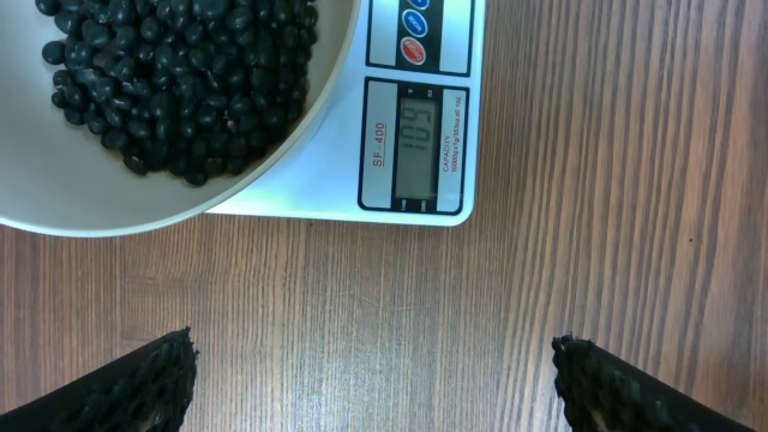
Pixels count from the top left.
Where does the display sit laterally compared with the fingertips?

1.7 cm right, approximately.

I need to know whether the white bowl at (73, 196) is less than 7 cm from the hand's fingertips. True or false?

false

How far past the fingertips, in the pointing direction, is the scale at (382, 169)?

That'd be 12.0 cm.

How far does the arm still need to advance before the fingertips are even with the display?

Still 12.9 cm.

